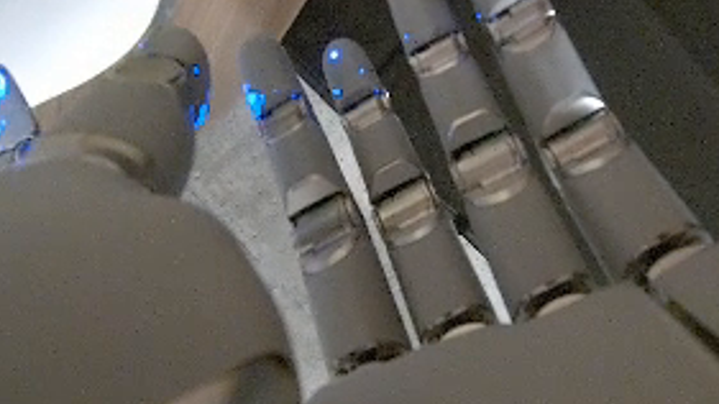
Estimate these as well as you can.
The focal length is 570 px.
how far away is pixel column 589, row 354 from pixel column 717, row 98
Measure in mm. -> Approximately 474 millimeters.
Need depth of pixel column 717, row 98 from the camera. Measure in mm. -> Approximately 445 millimeters.
Let me know the depth of pixel column 392, row 42. Measure in mm. -> Approximately 613 millimeters.
Tell me the distance from the viewpoint to pixel column 24, row 3. Measure in mm. -> Approximately 191 millimeters.
How much farther from the viewer is pixel column 374, row 42 than pixel column 589, row 354? Measure in mm. -> Approximately 568 millimeters.
Does pixel column 556, row 1 fall at a range of less than 300 millimeters from the camera? Write 1 for yes and 0 for no. -> 0
Is pixel column 704, row 139 more distant from the camera than 200 millimeters? Write 1 for yes and 0 for no. -> 1
